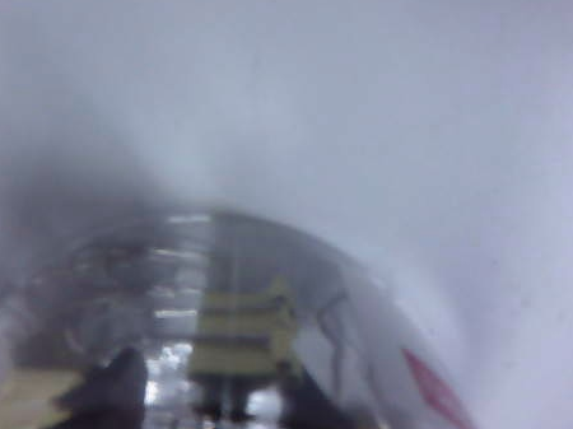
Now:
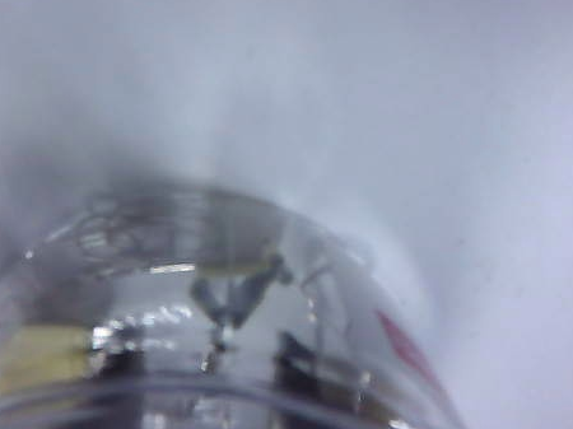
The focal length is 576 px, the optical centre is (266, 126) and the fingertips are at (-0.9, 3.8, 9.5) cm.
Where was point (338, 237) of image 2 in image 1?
[355, 260]
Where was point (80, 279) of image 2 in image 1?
[77, 314]
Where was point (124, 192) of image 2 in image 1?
[118, 217]
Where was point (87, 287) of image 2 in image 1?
[84, 323]
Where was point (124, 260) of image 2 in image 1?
[121, 293]
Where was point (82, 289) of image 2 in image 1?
[78, 326]
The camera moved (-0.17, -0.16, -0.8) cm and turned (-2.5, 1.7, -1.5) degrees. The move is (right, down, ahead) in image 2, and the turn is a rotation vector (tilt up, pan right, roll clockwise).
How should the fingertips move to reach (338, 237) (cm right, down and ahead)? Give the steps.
In image 1: (355, 260)
Lens distortion: small
With the camera's turn undone = (355, 260) rotated by (2.5, -1.7, 1.5) degrees = (334, 235)
Parallax in x = 334 - 338 = -4 px, too small to triangulate
Depth: about 11.8 cm
Right of the camera = (x - centre x) * depth / focal length = (338 - 266) * 11.8 / 576 = 1.5 cm
Down from the camera = (y - centre y) * depth / focal length = (237 - 126) * 11.8 / 576 = 2.3 cm
Offset = (right, down, depth) - fingertips = (1.5, 2.3, 11.8) - (-0.9, 3.8, 9.5) = (2.4, -1.5, 2.3) cm
Between the fingers? no
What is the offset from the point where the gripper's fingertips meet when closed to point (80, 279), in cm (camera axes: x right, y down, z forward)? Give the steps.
In image 1: (77, 314)
Lens distortion: small
With the camera's turn undone = (77, 314) rotated by (2.5, -1.7, 1.5) degrees = (56, 283)
Parallax in x = 56 - 80 = -24 px
Pixels from centre = 56 - 266 = -210 px
Depth = (focal length * move right - pixels from centre * move ahead) / parallax = (576 * (-0.17) - (-210) * (-0.8)) / (-24) = (-97.92 - 168) / (-24) = -265.92 / (-24) = 11.1 cm
Right of the camera = (x - centre x) * depth / focal length = (80 - 266) * 11.1 / 576 = -3.6 cm
Down from the camera = (y - centre y) * depth / focal length = (279 - 126) * 11.1 / 576 = 2.9 cm
Offset = (right, down, depth) - fingertips = (-3.6, 2.9, 11.1) - (-0.9, 3.8, 9.5) = (-2.7, -0.9, 1.6) cm
Between the fingers? no
